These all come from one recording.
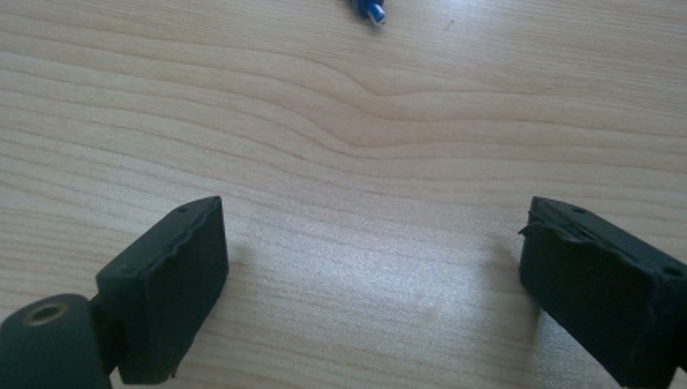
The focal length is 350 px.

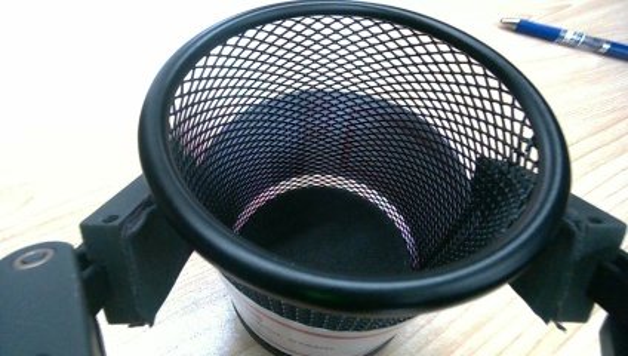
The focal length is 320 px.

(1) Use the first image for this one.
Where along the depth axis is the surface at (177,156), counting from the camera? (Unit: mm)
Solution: 119 millimeters
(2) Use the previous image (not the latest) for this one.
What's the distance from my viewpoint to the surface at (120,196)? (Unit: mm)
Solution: 112 millimeters
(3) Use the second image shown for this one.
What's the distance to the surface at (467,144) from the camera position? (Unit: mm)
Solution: 104 millimeters
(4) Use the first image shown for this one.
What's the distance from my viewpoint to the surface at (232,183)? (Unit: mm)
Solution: 114 millimeters
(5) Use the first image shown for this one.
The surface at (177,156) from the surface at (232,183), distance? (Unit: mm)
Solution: 23 millimeters
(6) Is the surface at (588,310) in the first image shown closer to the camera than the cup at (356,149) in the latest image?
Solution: yes
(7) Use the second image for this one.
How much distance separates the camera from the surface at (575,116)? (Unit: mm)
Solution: 245 millimeters
